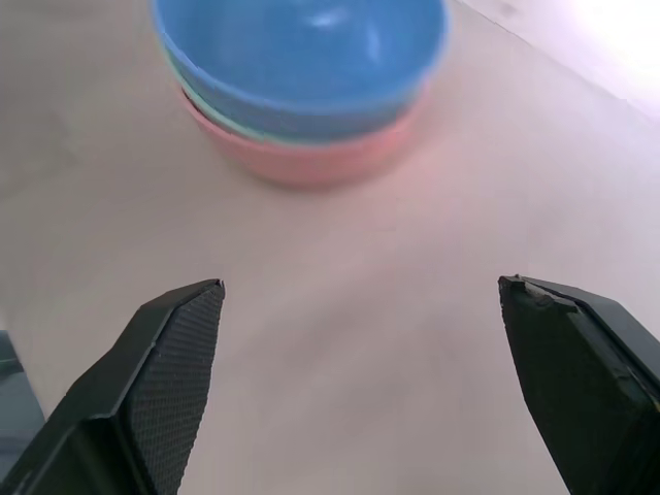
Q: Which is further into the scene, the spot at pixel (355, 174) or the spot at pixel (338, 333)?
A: spot at pixel (355, 174)
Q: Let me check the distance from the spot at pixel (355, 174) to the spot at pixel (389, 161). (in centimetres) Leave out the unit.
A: 2.5
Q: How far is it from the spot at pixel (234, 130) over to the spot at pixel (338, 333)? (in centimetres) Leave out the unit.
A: 11.5
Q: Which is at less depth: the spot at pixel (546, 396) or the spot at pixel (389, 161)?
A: spot at pixel (546, 396)
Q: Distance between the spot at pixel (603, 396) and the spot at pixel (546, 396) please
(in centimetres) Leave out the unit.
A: 1.7
